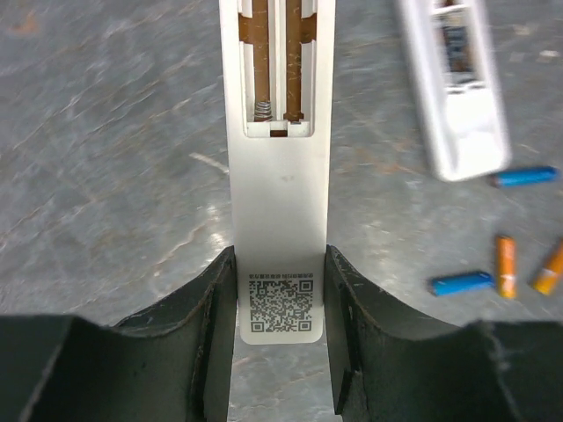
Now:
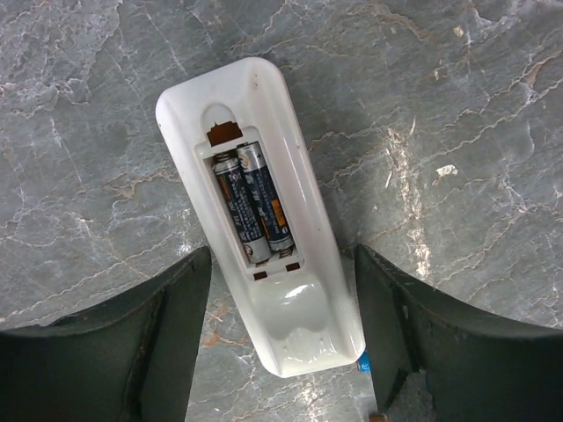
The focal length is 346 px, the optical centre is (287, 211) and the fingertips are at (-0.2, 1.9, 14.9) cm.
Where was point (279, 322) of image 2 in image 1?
[463, 127]
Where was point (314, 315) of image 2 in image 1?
[488, 121]
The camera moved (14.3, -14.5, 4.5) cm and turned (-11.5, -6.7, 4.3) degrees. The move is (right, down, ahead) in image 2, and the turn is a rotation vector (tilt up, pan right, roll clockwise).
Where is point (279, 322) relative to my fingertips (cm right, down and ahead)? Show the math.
Same point in image 1: (463, 127)
Lens distortion: small
Corrected for the turn = (463, 127) rotated by (11.5, 6.7, -4.3) degrees = (524, 22)
Shift in y = 22 - 322 = -300 px
Pixels from centre = 22 - 211 = -189 px
Depth = (focal length * move down - pixels from centre * move ahead) / shift = (346 * (-14.5) - (-189) * 4.5) / (-300) = (-5017 - (-850.5)) / (-300) = -4166.5 / (-300) = 13.9 cm
Right of the camera = (x - centre x) * depth / focal length = (279 - 287) * 13.9 / 346 = -0.3 cm
Down from the camera = (y - centre y) * depth / focal length = (322 - 211) * 13.9 / 346 = 4.5 cm
Offset = (right, down, depth) - fingertips = (-0.3, 4.5, 13.9) - (-0.2, 1.9, 14.9) = (-0.1, 2.6, -1.0) cm
Between the fingers? maybe
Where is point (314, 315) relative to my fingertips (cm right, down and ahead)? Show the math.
Same point in image 1: (488, 121)
Lens distortion: small
Corrected for the turn = (488, 121) rotated by (11.5, 6.7, -4.3) degrees = (556, 10)
Shift in y = 10 - 315 = -305 px
Pixels from centre = 10 - 211 = -201 px
Depth = (focal length * move down - pixels from centre * move ahead) / shift = (346 * (-14.5) - (-201) * 4.5) / (-305) = (-5017 - (-904.5)) / (-305) = -4112.5 / (-305) = 13.5 cm
Right of the camera = (x - centre x) * depth / focal length = (314 - 287) * 13.5 / 346 = 1.1 cm
Down from the camera = (y - centre y) * depth / focal length = (315 - 211) * 13.5 / 346 = 4.1 cm
Offset = (right, down, depth) - fingertips = (1.1, 4.1, 13.5) - (-0.2, 1.9, 14.9) = (1.3, 2.2, -1.4) cm
Between the fingers? maybe
